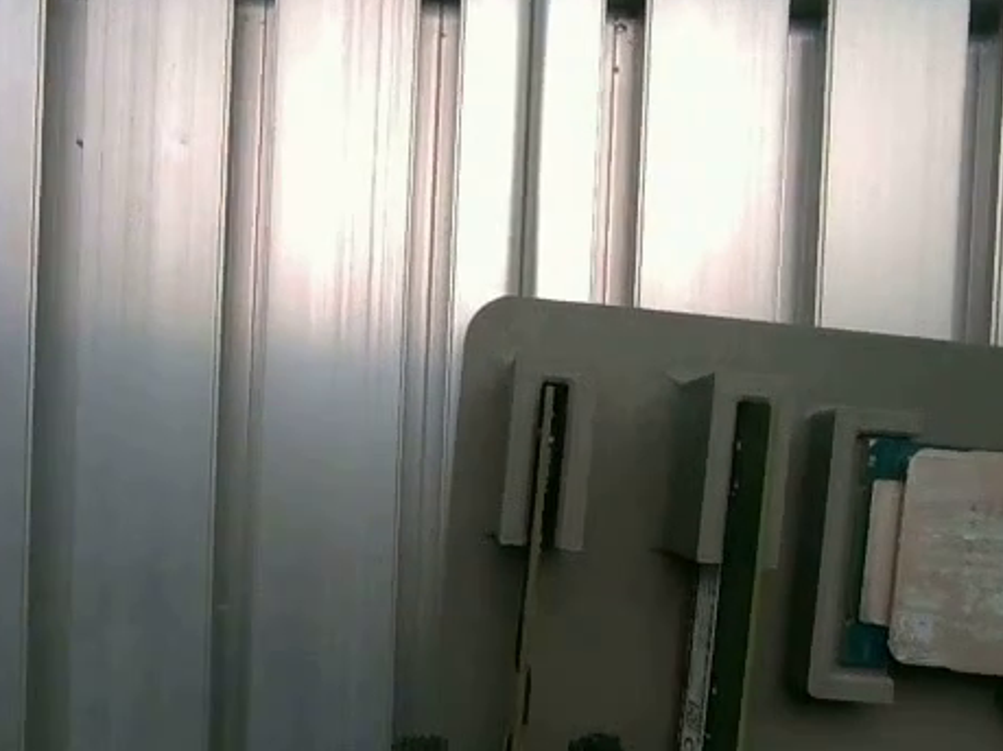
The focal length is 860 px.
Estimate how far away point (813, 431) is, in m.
0.17
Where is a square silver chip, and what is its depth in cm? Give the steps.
Pixel: (990, 559)
Edges: (976, 674), (996, 450)
Apparent size = √((996 − 976)² + (674 − 450)²) = 225 px
Physical size ≈ 4.4 cm
Depth = focal length × physical size / apparent size = 860 × 4.4 / 225 = 16.8 cm
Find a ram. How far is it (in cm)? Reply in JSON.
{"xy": [525, 605], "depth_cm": 15.9}
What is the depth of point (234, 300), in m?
0.18
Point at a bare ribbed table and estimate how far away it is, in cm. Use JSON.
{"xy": [156, 389], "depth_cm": 18.1}
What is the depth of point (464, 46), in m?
0.18
